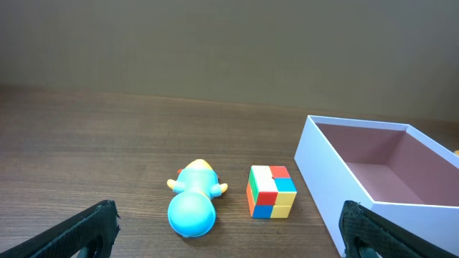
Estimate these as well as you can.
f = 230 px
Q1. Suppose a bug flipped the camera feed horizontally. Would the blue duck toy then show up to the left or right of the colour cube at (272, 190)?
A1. right

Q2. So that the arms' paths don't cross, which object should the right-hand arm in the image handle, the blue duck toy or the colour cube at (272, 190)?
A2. the colour cube

